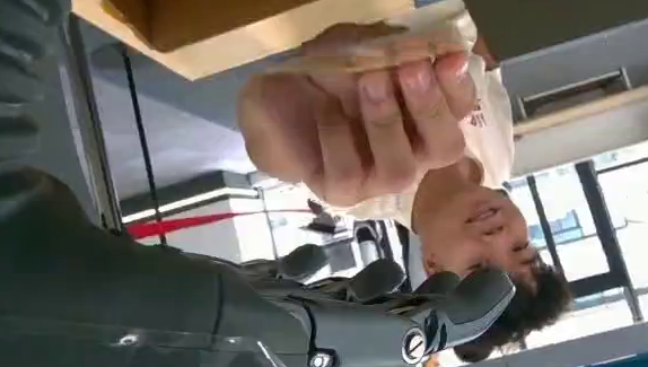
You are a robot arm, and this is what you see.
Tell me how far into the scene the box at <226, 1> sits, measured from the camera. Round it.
The camera is 13 in from the box at <226, 1>.
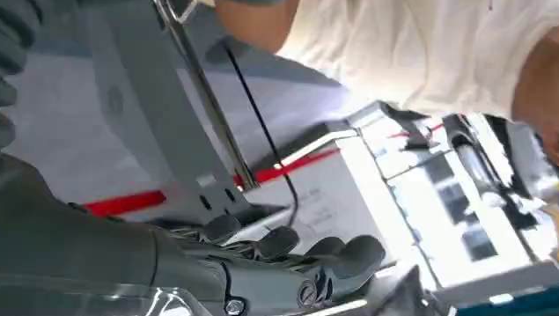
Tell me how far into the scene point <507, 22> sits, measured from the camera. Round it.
The camera is 21 in from point <507, 22>.
